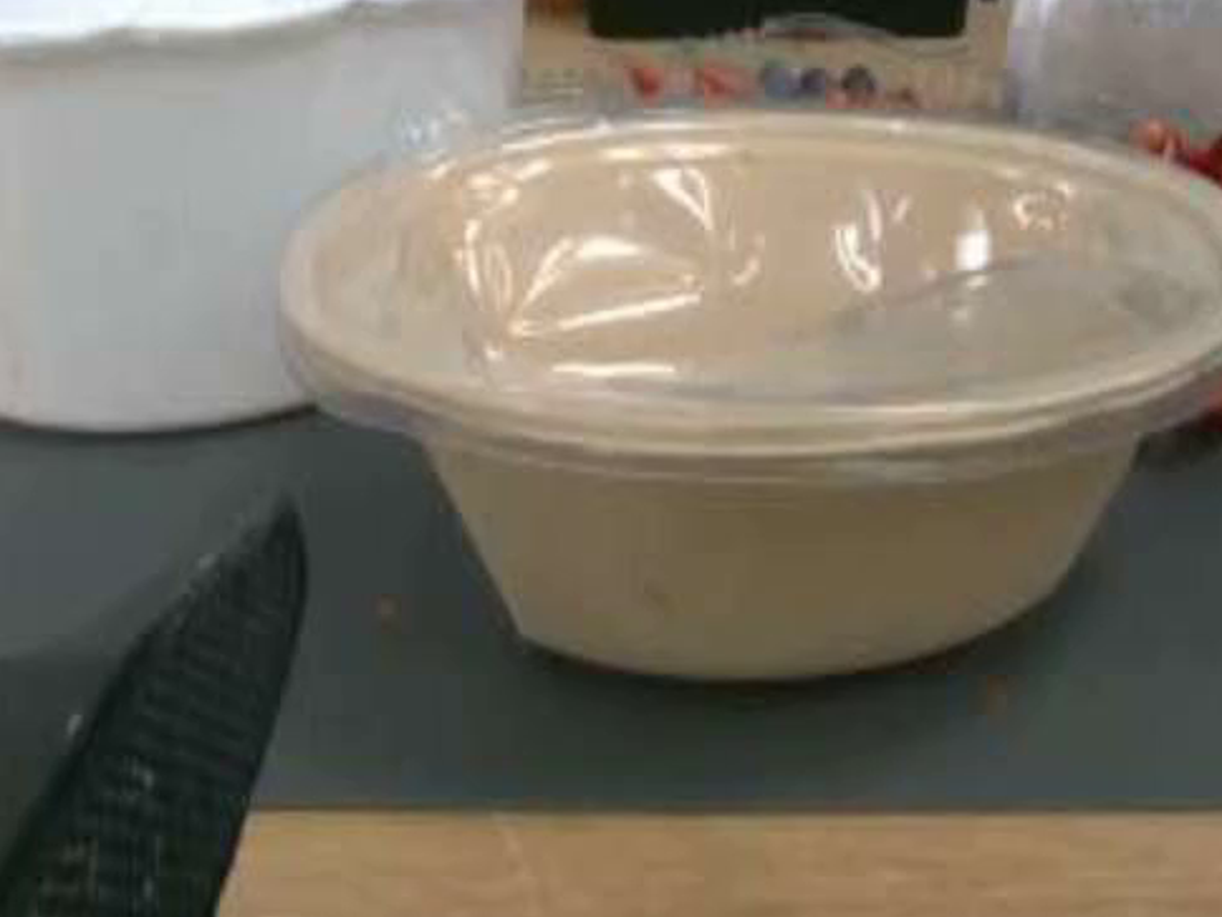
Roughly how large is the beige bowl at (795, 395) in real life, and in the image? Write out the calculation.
True size ~ 16.1 cm
Edges: (324, 395), (1220, 395)
Apparent size = 1220 - 324 = 896 px
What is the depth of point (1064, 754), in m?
0.244
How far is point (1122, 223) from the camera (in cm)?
28.4
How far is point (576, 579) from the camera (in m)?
0.235
